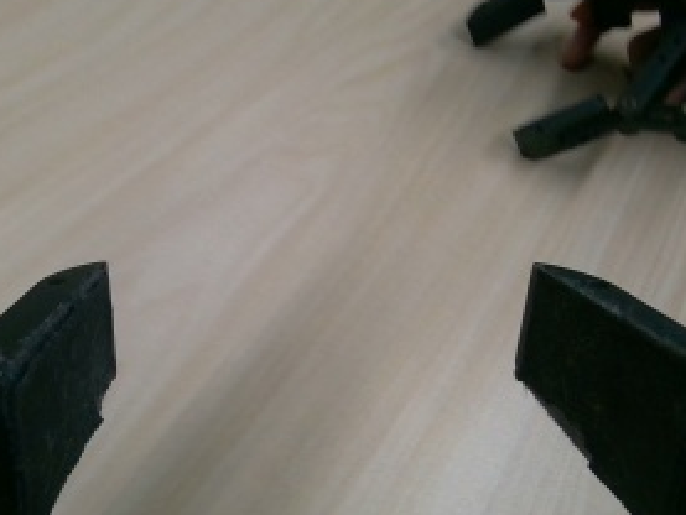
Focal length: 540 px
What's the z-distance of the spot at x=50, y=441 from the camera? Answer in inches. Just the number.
2.7
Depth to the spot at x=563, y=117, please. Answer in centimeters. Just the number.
26.6
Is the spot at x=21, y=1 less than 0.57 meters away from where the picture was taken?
yep
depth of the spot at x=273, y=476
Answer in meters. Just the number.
0.177
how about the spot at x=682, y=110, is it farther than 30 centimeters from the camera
nope
